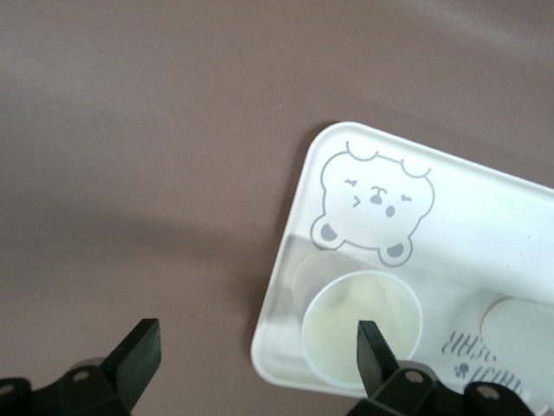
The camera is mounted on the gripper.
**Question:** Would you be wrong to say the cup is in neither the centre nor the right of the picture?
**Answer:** yes

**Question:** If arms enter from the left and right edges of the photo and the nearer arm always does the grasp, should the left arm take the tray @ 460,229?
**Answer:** no

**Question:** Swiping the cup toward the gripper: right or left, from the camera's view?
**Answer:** left

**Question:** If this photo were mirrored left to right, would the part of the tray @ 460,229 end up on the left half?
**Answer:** yes

